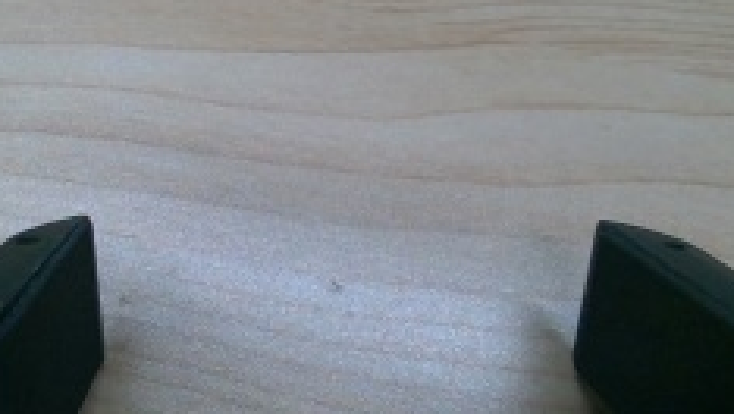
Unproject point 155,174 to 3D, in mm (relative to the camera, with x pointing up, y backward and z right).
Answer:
(6, -117, -37)

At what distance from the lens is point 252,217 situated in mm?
115

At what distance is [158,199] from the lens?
0.115 m

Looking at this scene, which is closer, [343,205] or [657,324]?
[657,324]

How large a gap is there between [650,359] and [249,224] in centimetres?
6.3

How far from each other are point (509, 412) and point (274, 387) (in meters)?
0.036

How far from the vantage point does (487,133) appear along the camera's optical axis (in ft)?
0.430

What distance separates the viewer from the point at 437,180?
12.4 centimetres

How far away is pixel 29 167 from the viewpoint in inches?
4.49

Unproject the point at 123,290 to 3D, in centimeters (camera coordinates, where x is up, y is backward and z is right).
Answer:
(-1.3, -10.6, -3.9)

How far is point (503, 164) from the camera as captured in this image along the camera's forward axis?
128 mm

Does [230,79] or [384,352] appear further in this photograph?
[230,79]

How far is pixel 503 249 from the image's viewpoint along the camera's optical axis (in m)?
0.119

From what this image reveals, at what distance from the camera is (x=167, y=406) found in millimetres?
97

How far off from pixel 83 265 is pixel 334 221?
4.6 cm

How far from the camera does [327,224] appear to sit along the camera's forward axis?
4.60 inches

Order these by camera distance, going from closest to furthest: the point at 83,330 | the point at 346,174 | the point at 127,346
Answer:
the point at 83,330 < the point at 127,346 < the point at 346,174

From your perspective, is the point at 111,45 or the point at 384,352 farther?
the point at 111,45

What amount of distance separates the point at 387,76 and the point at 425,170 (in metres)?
0.022

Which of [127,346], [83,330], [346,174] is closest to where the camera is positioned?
[83,330]

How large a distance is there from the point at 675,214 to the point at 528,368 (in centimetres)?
4.2

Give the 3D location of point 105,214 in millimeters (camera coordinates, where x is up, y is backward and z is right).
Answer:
(-1, -112, -45)

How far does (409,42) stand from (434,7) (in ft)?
0.037
